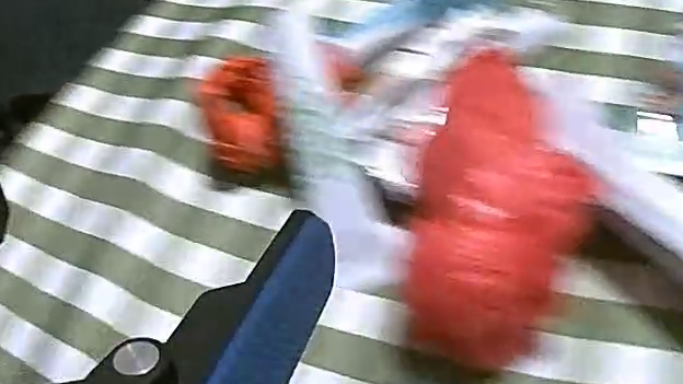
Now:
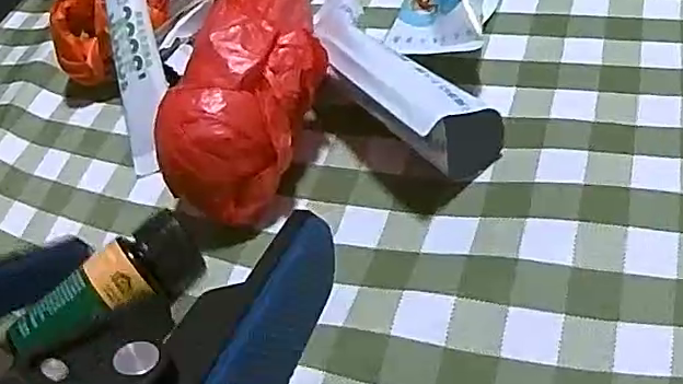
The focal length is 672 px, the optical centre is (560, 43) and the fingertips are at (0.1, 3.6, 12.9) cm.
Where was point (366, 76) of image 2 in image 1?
[639, 205]
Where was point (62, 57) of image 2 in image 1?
[217, 136]
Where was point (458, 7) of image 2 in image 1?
out of view
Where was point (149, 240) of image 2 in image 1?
out of view
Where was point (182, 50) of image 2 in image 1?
[384, 150]
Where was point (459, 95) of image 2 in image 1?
out of view
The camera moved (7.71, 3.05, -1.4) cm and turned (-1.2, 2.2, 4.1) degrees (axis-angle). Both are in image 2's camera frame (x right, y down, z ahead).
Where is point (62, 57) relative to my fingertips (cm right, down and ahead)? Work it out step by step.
Match in image 1: (217, 136)
Lens distortion: too large to triangulate
Depth by eye ≈ 21.5 cm
Right of the camera ≈ -19.9 cm
Down from the camera ≈ 0.6 cm
From the fingertips = (right, down, depth) − fingertips = (-19.9, 0.6, 21.5) − (0.1, 3.6, 12.9) = (-20.0, -3.0, 8.6) cm
Would the fingertips close on that exact spot? no
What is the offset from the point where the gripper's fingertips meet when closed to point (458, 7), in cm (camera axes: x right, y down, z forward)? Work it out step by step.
Match in image 1: out of view, so can't triangulate
Depth by eye ≈ 22.5 cm
Right of the camera = (x − centre x) × depth / focal length = (458 − 560) × 22.5 / 672 = -3.4 cm
Down from the camera = (y − centre y) × depth / focal length = (7 − 43) × 22.5 / 672 = -1.2 cm
From the fingertips = (right, down, depth) − fingertips = (-3.4, -1.2, 22.5) − (0.1, 3.6, 12.9) = (-3.5, -4.8, 9.6) cm
Would the fingertips close on that exact spot? no
